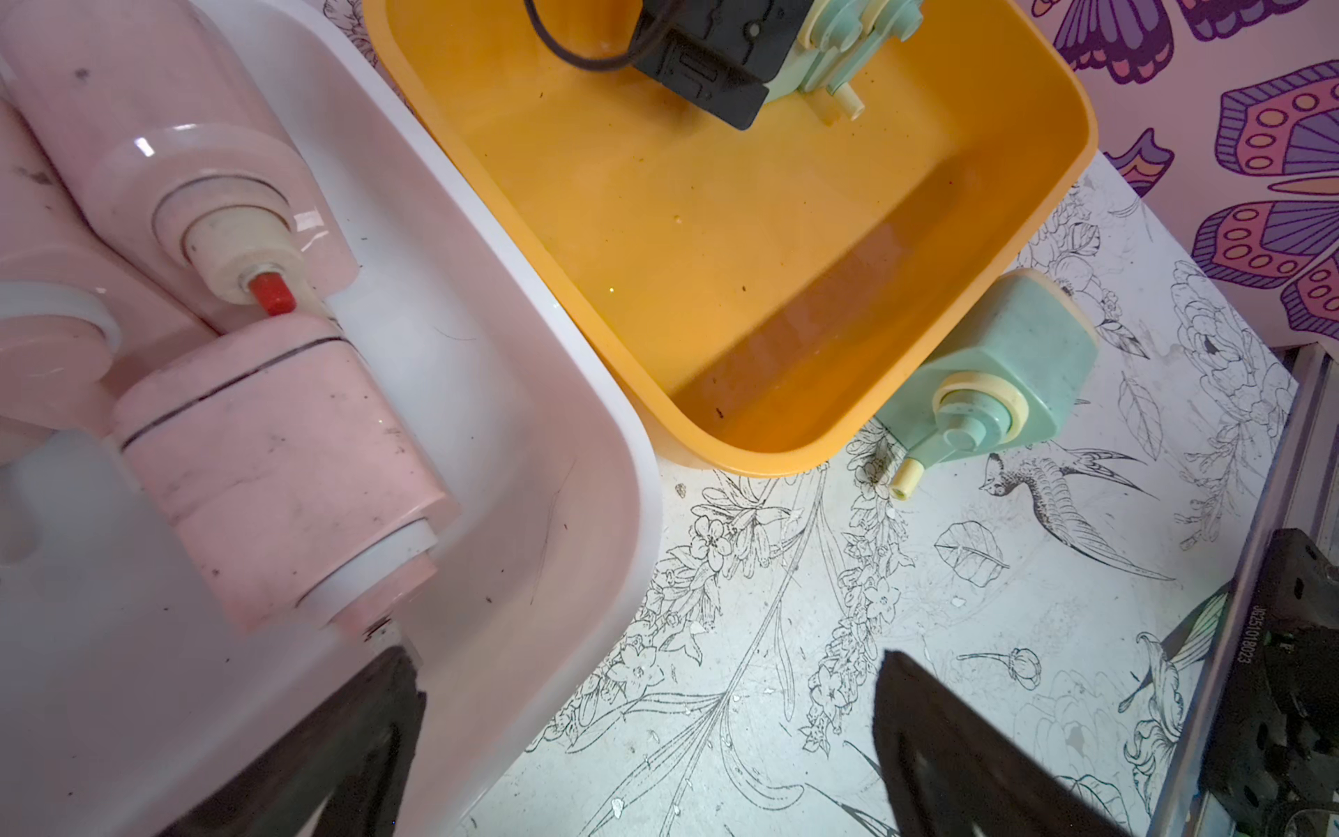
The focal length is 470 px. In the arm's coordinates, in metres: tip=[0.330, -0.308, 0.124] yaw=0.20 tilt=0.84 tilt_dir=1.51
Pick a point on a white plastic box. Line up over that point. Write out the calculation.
White plastic box: at (622, 464)
Spot straight below the gripper: (608, 649)
Gap right in the picture ~ 0.004 m
Gap up in the picture ~ 0.051 m
Picture right, in the arm's axes = (cos(yaw), sin(yaw)) = (cos(0.20), sin(0.20)) = (0.980, 0.199)
Picture up, in the arm's axes = (-sin(yaw), cos(yaw)) = (-0.199, 0.980)
Move = gap right * picture right + gap up * picture up = 0.004 * (0.980, 0.199) + 0.051 * (-0.199, 0.980) = (-0.006, 0.051) m
New position = tip + move = (0.330, -0.308) + (-0.006, 0.051) = (0.324, -0.257) m
Distance to move = sqrt((-0.006)**2 + 0.051**2) = 0.051 m
Lined up already (within 0.02 m)? 0.051 >= 0.02, so no
